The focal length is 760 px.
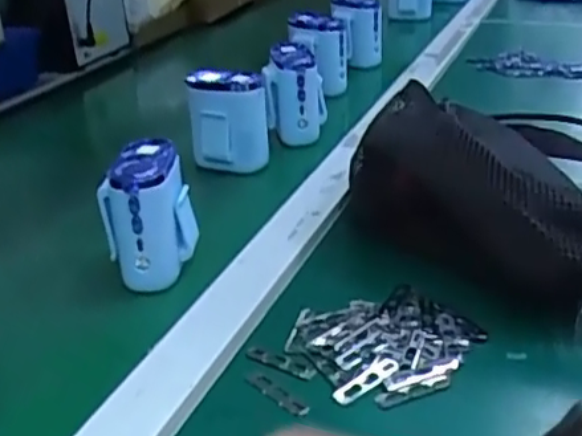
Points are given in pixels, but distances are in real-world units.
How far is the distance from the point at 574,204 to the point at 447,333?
0.103 metres

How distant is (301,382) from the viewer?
1.337ft

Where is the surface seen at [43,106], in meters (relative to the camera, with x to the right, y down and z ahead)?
(-0.322, -0.145, 0.994)

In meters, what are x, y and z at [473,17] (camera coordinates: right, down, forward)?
(0.276, -0.302, 1.139)

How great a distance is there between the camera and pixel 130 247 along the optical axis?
0.488 meters

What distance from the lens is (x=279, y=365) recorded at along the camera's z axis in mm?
423

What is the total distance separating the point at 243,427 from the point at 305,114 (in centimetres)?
38.9

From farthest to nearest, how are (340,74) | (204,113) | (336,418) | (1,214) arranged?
(340,74), (1,214), (204,113), (336,418)

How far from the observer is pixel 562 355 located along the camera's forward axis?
0.429 m

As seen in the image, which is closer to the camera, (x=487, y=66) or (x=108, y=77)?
(x=487, y=66)

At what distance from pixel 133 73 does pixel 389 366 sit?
0.755 meters

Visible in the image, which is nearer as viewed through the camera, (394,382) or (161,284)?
(394,382)

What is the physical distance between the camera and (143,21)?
1113 millimetres

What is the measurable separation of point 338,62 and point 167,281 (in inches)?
17.56

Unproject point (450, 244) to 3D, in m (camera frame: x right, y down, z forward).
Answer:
(0.103, 0.017, 0.489)

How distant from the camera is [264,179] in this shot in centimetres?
68.6

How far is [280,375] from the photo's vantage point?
1.355 feet

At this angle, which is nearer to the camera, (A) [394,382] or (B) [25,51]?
(A) [394,382]

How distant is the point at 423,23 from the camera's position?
119.7 centimetres

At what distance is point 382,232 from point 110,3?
62.6 centimetres

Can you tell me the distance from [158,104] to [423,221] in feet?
2.326

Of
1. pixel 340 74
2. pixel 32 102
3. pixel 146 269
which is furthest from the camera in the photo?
pixel 32 102

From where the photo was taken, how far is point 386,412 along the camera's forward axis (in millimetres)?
390
